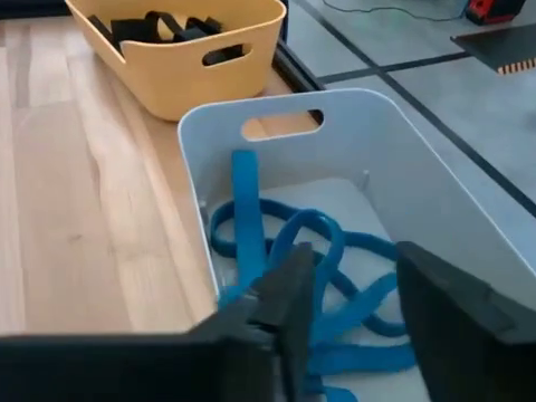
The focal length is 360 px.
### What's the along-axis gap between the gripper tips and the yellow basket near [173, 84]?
200 mm

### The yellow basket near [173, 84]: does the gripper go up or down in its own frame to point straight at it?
up

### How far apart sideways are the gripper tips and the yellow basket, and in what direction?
left: 122 mm

